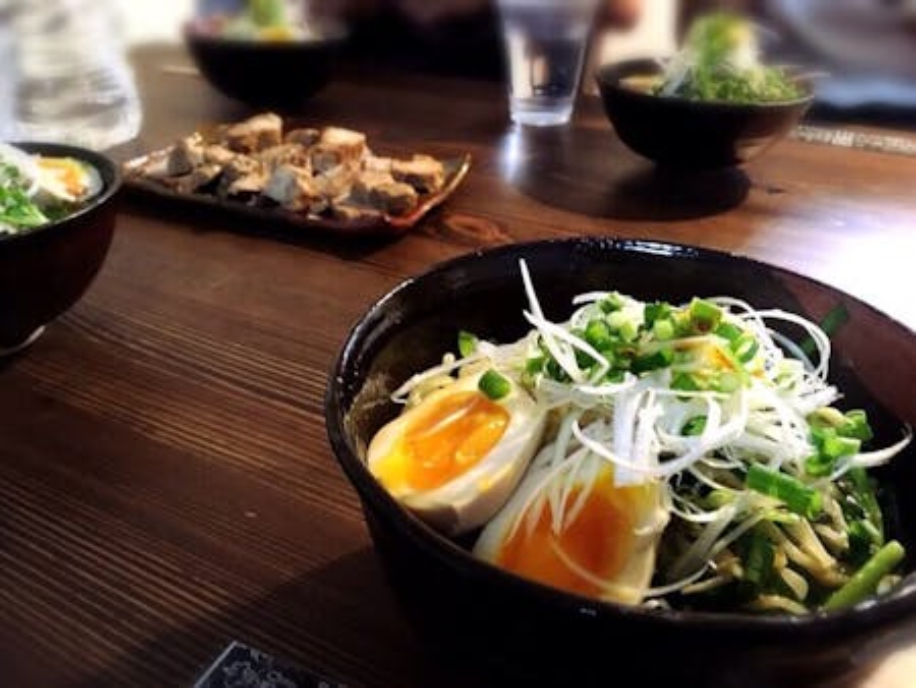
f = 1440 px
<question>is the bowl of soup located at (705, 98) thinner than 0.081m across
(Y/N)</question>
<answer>N</answer>
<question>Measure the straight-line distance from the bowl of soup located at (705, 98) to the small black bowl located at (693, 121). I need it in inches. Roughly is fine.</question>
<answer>2in</answer>
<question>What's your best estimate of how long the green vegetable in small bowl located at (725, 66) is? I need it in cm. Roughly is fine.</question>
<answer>10cm</answer>
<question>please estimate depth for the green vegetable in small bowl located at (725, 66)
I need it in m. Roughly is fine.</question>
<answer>1.13m</answer>
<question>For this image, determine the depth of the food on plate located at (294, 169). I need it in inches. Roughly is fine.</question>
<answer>40in</answer>
